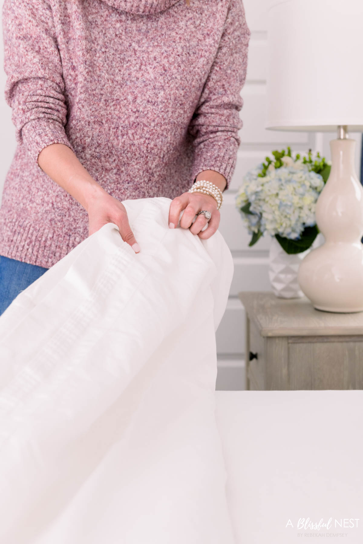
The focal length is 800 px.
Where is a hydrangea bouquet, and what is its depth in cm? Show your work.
Location: (283, 199)
Opposite edges: (252, 244), (299, 154)
Size in the image = sqrt((299 - 252)^2 + (244 - 154)^2) = 102 px
True size ≈ 27.4 cm
Depth = focal length * true size / size in the image = 800 * 27.4 / 102 = 214.9 cm
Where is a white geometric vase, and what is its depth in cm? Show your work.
Location: (284, 271)
Opposite edges: (273, 236), (289, 298)
Size in the image = sqrt((289 - 273)^2 + (298 - 236)^2) = 64 px
True size ≈ 17.9 cm
Depth = focal length * true size / size in the image = 800 * 17.9 / 64 = 223.7 cm
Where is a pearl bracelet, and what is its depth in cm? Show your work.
Location: (208, 190)
Opposite edges: (194, 183), (222, 198)
Size in the image = sqrt((222 - 194)^2 + (198 - 183)^2) = 32 px
True size ≈ 6.7 cm
Depth = focal length * true size / size in the image = 800 * 6.7 / 32 = 167.5 cm
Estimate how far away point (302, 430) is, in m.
1.459
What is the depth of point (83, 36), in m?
1.639
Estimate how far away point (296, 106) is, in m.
1.961
